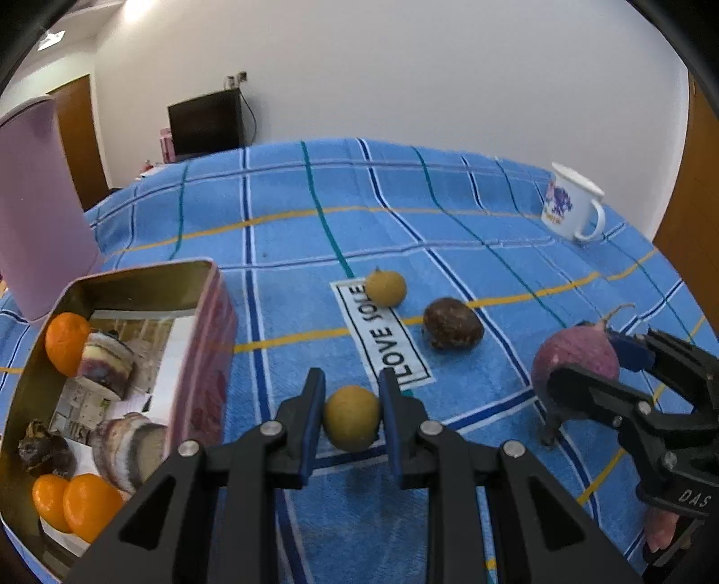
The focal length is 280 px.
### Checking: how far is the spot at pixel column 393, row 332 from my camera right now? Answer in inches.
7.0 in

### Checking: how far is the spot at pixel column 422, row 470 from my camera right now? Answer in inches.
2.6 in

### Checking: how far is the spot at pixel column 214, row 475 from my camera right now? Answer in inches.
2.5 in

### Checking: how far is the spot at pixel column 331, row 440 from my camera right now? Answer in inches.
4.0 in

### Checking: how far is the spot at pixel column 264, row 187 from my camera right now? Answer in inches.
11.1 in

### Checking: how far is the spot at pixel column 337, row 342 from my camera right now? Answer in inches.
6.7 in

